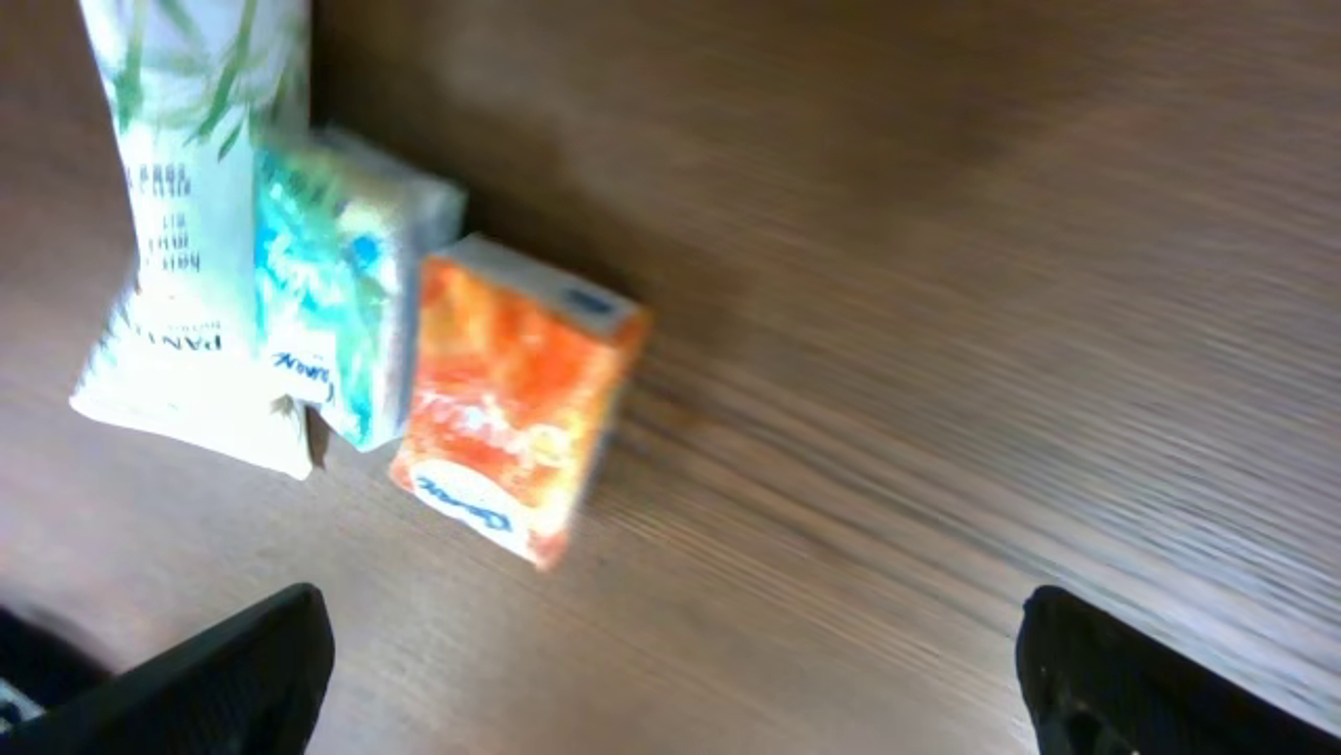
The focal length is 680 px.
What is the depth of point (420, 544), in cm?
24.1
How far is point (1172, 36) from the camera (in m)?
0.113
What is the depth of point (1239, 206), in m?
0.117
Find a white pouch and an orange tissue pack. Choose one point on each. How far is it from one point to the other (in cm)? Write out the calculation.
White pouch: pixel (202, 59), depth ≈ 15.1 cm
Orange tissue pack: pixel (533, 338), depth ≈ 15.5 cm
Difference in the image plane ≈ 9.7 cm
Depth difference = 15.5 - 15.1 = 0.4 cm
Distance = √(difference in the image plane² + depth difference²) = √(9.7² + 0.4²) = 9.7 cm
